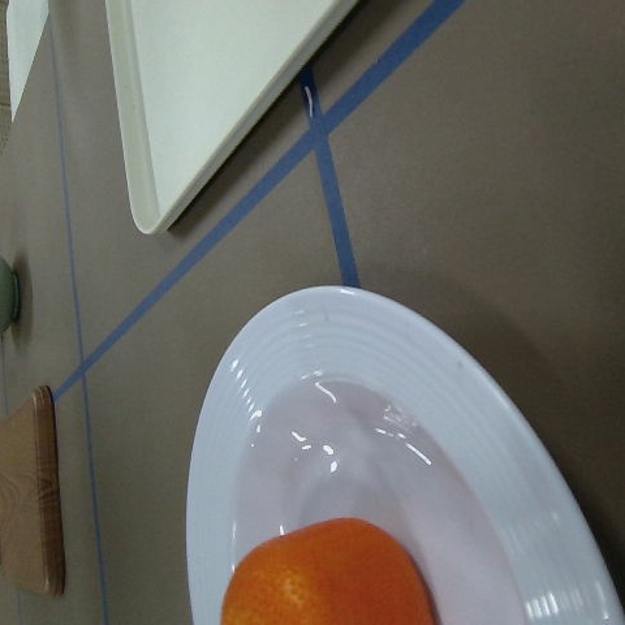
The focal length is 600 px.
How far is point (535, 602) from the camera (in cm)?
14.2
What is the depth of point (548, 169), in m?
0.18
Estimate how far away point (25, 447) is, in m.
0.68
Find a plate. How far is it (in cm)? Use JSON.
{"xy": [347, 409], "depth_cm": 21.5}
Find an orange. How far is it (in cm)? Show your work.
Pixel: (337, 572)
Endpoints: (235, 571), (417, 571)
Size in the image = 417 − 235 = 182 px
Real size ≈ 6.0 cm
Depth = focal length × real size / size in the image = 600 × 6.0 / 182 = 19.8 cm
